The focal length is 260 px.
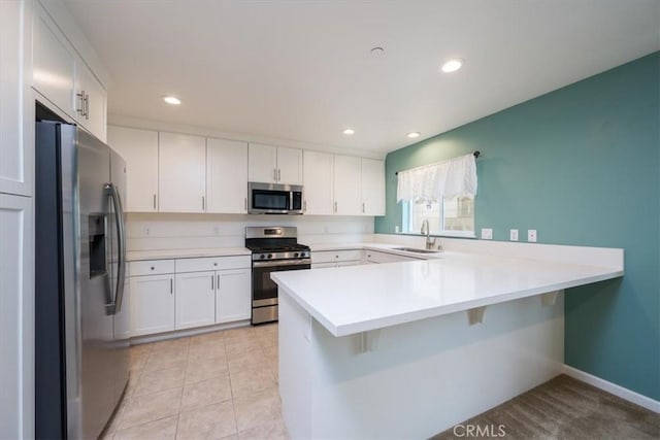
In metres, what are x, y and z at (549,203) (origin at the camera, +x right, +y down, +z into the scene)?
(1.88, -0.14, 2.24)

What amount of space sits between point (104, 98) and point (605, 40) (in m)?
3.43

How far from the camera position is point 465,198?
3041 mm

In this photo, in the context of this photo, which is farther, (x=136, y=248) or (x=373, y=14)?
(x=136, y=248)

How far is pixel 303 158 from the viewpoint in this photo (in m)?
3.70

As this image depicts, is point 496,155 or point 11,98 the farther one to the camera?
point 496,155

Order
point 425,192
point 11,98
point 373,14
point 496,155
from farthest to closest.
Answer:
point 425,192 > point 496,155 > point 373,14 > point 11,98

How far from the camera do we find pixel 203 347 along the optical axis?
2572mm

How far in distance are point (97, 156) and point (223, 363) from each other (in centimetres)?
185

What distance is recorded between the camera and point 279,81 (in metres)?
2.06

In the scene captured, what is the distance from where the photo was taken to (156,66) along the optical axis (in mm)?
1868

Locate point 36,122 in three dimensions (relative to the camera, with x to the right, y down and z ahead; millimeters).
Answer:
(-1318, -440, 1169)

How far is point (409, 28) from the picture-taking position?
1489 millimetres

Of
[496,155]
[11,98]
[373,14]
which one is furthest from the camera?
[496,155]

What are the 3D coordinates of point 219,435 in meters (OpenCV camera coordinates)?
(-0.64, 1.25, 1.51)

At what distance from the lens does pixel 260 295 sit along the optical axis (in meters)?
3.08

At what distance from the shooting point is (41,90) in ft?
3.93

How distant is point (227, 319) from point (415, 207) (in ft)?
9.63

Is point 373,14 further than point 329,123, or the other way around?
point 329,123

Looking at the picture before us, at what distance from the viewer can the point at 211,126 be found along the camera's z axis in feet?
10.0

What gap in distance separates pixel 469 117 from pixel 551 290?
2005mm

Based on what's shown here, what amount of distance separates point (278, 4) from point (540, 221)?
2.58 meters

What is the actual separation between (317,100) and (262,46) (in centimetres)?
81
